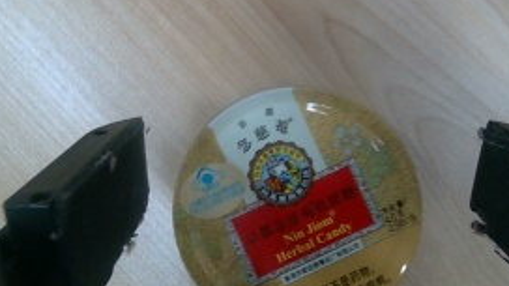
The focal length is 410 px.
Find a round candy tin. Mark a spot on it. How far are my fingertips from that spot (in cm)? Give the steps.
Where the fingertips would meet: pixel (300, 154), depth ≈ 11.2 cm
Round candy tin: pixel (298, 202), depth ≈ 11.4 cm
Forward = object depth − fingertip depth = 11.4 − 11.2 = 0.2 cm
Right of the fingertips ≈ 0.0 cm
Down from the fingertips ≈ 1.4 cm
Total distance = √(forward² + right² + down²) = √(0.2² + 0.0² + 1.4²) = 1.4 cm
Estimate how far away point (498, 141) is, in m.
0.090
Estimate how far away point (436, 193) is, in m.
0.138
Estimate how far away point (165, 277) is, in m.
0.137
